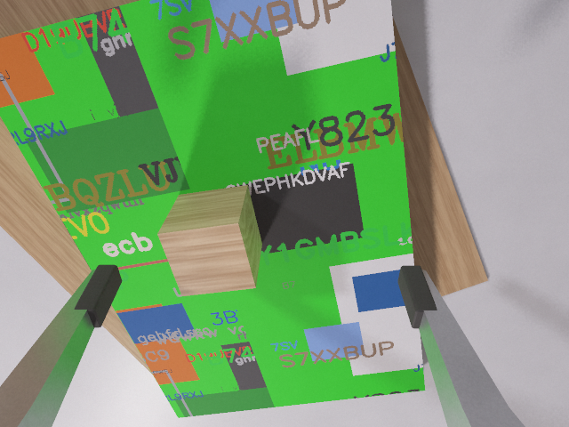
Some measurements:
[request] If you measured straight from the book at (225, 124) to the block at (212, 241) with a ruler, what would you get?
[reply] 4.6 cm.
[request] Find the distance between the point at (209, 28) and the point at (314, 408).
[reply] 23.6 cm.
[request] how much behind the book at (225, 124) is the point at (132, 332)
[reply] 6.1 cm.
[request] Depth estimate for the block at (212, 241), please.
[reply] 15.1 cm.
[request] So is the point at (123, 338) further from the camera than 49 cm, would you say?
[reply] No.
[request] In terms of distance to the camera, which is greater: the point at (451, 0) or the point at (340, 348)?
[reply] The point at (340, 348).
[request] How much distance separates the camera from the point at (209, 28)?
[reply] 14.2 cm.
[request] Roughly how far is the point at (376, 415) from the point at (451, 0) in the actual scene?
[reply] 24.5 cm.
